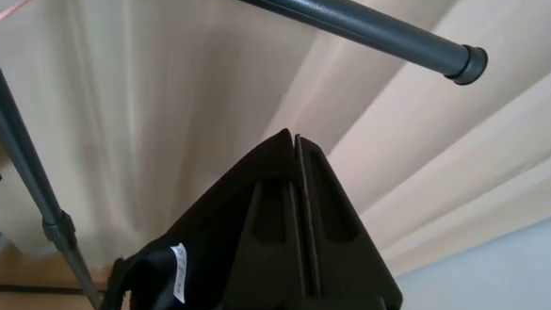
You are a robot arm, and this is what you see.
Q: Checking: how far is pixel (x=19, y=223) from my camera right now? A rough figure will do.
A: The camera sees pixel (x=19, y=223) at a depth of 34 in.
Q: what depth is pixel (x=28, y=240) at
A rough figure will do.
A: Pixel (x=28, y=240) sits 38 in from the camera.
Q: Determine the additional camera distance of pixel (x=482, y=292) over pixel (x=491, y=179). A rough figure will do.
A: In this image, pixel (x=482, y=292) is behind pixel (x=491, y=179) by roughly 9 in.
